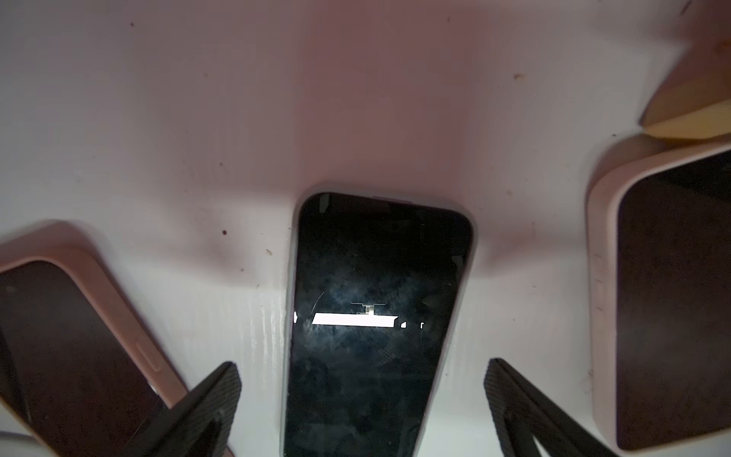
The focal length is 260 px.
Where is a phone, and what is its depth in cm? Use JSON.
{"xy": [382, 256], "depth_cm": 11.4}
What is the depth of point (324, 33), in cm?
9.2
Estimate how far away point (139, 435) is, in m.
0.064
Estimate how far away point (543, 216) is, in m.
0.114
